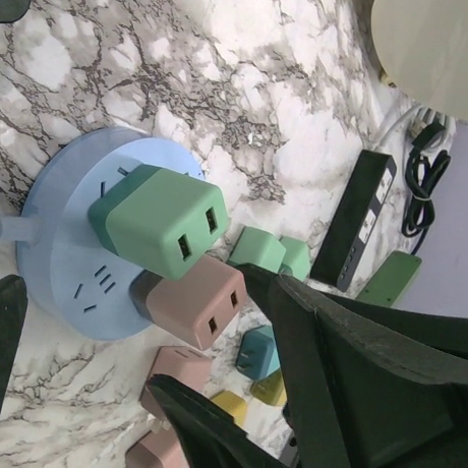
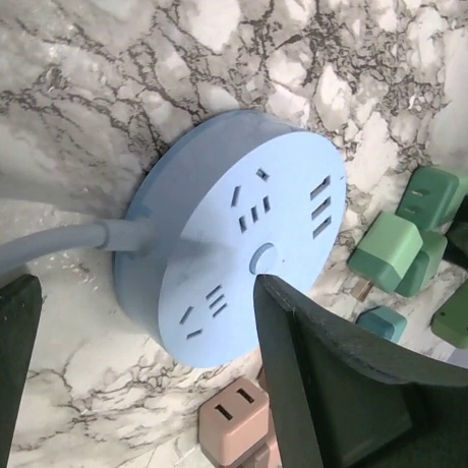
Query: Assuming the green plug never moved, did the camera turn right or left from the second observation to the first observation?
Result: right
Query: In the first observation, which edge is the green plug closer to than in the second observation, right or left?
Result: left
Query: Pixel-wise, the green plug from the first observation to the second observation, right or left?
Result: right
